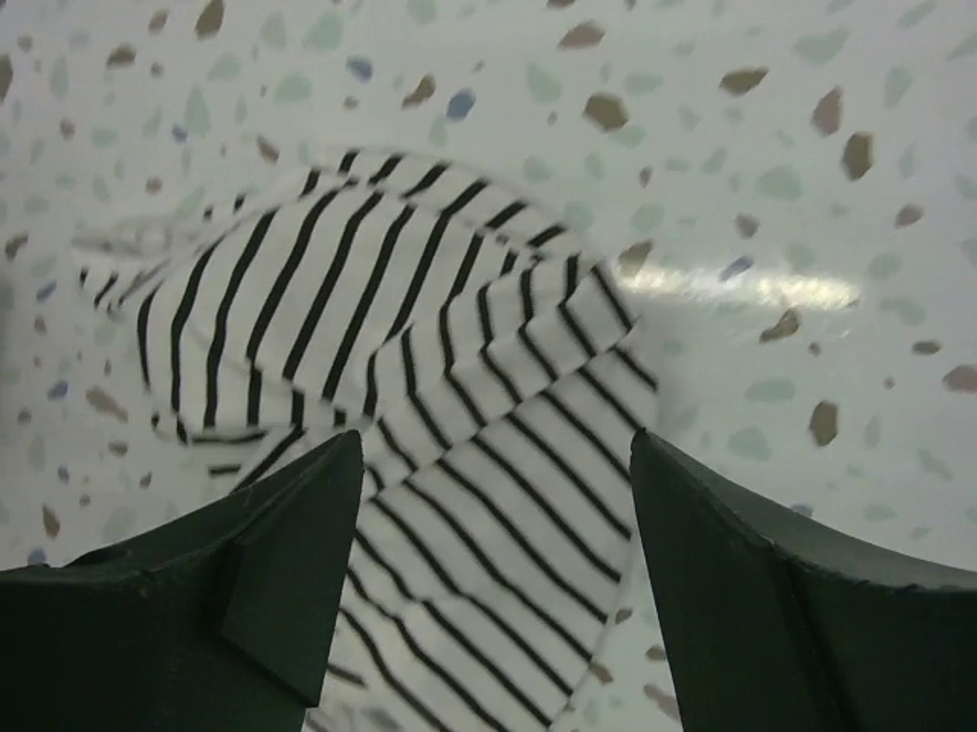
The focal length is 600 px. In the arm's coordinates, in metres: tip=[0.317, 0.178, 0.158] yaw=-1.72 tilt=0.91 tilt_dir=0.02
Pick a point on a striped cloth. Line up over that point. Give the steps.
Striped cloth: at (391, 298)
Spot straight below the gripper: (556, 418)
Error right in the image ≈ -0.076 m
Error up in the image ≈ 0.055 m
Image right, in the arm's axes = (cos(yaw), sin(yaw)) = (cos(-1.72), sin(-1.72)) = (-0.149, -0.989)
Image up, in the arm's axes = (-sin(yaw), cos(yaw)) = (0.989, -0.149)
Move = error right × image right + error up × image up = -0.076 × (-0.149, -0.989) + 0.055 × (0.989, -0.149) = (0.066, 0.067) m
Goal = tip + move = (0.317, 0.178) + (0.066, 0.067) = (0.383, 0.245) m
Length of the move = √(0.066² + 0.067²) = 0.094 m
Lined up before moving (within 0.02 m)? 0.094 ≥ 0.02, so no
